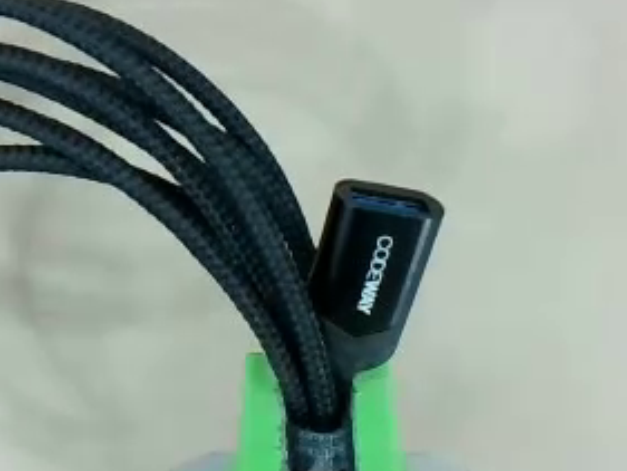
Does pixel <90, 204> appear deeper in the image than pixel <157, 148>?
yes
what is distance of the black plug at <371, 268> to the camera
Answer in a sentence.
The depth is 4.9 in.
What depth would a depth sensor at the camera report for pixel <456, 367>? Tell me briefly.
Roughly 9.8 in from the viewpoint.
